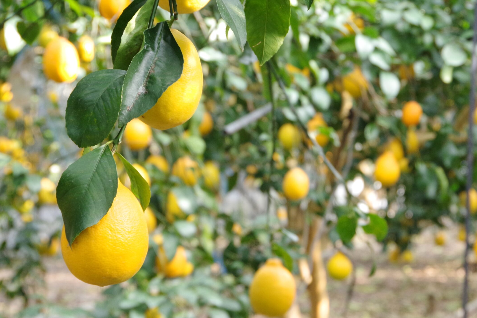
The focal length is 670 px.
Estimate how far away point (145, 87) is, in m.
0.524
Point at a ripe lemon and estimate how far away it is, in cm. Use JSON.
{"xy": [109, 244], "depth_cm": 58.4}
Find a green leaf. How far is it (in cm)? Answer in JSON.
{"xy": [150, 72], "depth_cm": 53.2}
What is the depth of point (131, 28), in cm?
57.3
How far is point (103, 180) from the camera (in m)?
0.522
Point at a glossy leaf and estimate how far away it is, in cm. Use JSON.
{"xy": [87, 191], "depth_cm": 51.8}
